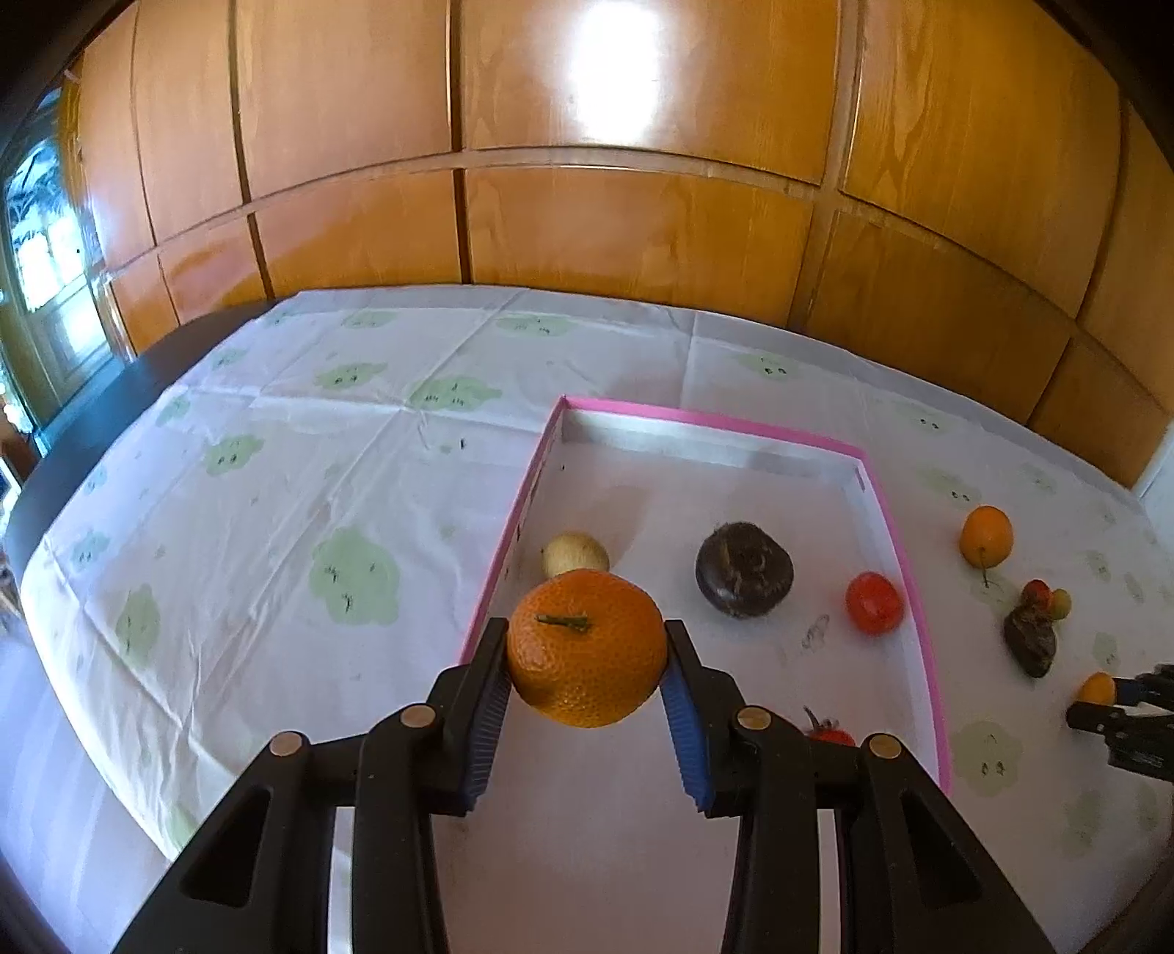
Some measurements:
Edge to edge, how wide is the orange at (x=585, y=641), in mm? Roughly is fine.
37 millimetres
What distance separates the orange at (x=585, y=641) from the camera, in mm? Roughly is fine.
93 millimetres
How far is the cherry tomato at (x=874, y=604) from me, looking through this camera, in mm? Roughly is fine.
174 millimetres
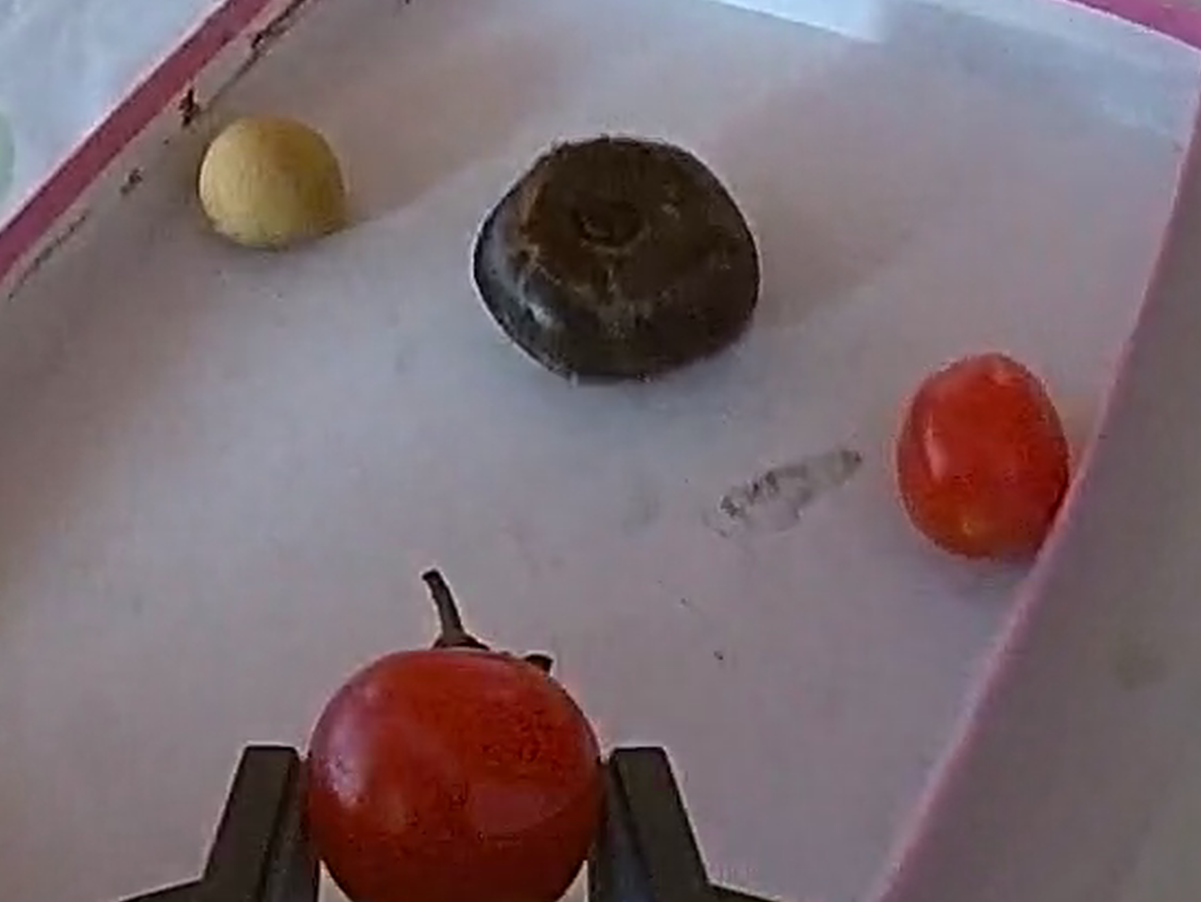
Edge to edge, how wide is the dark fruit at (x=616, y=258), in mm? Roughly is fine.
47 millimetres
What distance separates the red tomato at (x=981, y=455) from the camera, in mm? Roughly is fine.
184 millimetres
How far is the small yellow fruit at (x=265, y=180) from me, looking through this camera, in mm? Roughly is fine.
253 millimetres
